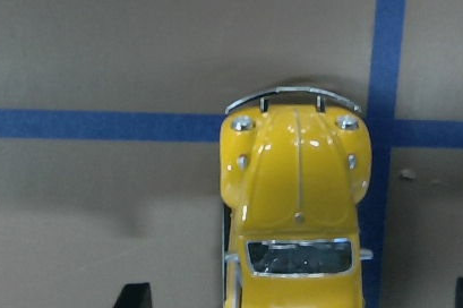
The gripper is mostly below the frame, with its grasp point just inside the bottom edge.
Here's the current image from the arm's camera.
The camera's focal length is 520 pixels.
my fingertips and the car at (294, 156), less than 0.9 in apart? No.
